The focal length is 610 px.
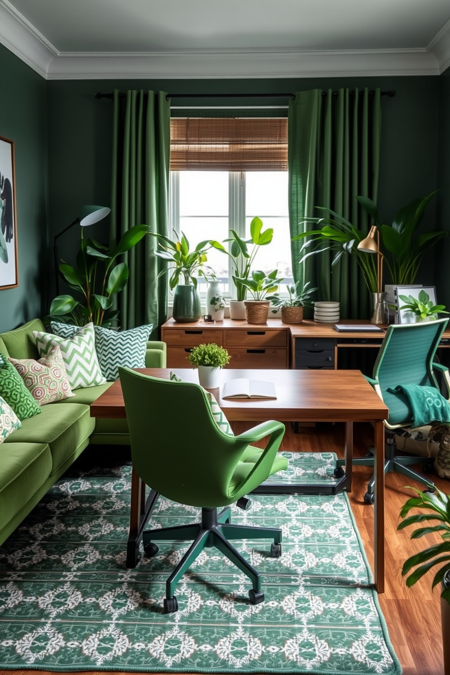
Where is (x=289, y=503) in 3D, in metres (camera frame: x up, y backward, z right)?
(-0.87, -3.15, 0.33)

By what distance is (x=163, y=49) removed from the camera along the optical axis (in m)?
4.48

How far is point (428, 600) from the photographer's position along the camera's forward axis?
2291 mm

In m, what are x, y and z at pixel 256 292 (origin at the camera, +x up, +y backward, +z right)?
(0.36, -4.82, 0.25)

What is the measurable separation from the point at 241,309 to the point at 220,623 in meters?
2.92

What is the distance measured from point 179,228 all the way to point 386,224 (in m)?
1.67

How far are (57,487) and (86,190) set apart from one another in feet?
8.32

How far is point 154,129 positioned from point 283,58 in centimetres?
111

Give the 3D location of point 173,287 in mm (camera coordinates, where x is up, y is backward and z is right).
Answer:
(379, -4625, -390)

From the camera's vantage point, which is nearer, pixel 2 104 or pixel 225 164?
pixel 2 104

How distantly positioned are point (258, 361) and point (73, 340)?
1415mm

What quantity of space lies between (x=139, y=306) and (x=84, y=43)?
1.97 metres

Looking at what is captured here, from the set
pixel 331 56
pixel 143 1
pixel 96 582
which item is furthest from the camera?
pixel 331 56

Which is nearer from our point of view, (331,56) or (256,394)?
(256,394)

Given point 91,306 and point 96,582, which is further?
point 91,306

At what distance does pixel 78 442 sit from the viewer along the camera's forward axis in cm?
327

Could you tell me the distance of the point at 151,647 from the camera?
2.02m

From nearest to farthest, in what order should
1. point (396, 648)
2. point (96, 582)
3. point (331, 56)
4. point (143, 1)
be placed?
point (396, 648), point (96, 582), point (143, 1), point (331, 56)

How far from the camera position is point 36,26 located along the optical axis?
4.05 meters

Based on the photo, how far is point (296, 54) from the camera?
4535 mm

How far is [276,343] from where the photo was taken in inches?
177

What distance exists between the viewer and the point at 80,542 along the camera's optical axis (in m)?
2.74

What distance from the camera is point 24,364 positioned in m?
3.40
